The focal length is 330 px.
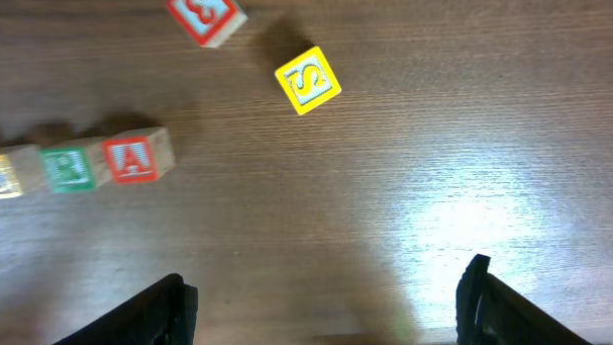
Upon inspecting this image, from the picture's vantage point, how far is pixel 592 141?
0.241 meters

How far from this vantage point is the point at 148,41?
217mm

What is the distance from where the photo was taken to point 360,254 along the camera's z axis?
0.899ft

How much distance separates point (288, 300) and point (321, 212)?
3.61 inches

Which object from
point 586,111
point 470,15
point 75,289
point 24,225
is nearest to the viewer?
point 470,15

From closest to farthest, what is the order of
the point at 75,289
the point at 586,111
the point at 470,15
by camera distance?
the point at 470,15 → the point at 586,111 → the point at 75,289

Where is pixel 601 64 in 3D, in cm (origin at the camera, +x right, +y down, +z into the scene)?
(20.3, -7.4, 22.2)

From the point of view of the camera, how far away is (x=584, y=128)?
237 mm

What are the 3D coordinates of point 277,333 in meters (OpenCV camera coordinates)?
(-0.027, 0.150, 0.304)

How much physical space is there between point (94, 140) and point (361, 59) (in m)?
0.194

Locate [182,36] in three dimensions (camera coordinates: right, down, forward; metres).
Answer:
(-0.082, -0.089, 0.216)

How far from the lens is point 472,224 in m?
0.264

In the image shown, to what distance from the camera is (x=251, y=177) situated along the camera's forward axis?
250 mm

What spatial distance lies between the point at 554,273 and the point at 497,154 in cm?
13.1

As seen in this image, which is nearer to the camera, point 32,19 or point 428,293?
point 32,19

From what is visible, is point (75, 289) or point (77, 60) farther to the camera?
point (75, 289)

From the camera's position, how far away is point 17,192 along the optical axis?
0.221 metres

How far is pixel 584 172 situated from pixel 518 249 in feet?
0.255

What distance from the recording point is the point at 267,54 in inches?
8.65

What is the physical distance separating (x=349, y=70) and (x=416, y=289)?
196 millimetres

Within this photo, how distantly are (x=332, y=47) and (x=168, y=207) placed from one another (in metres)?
0.174

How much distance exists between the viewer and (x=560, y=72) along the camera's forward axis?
22.4 cm

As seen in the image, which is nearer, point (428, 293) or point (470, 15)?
point (470, 15)
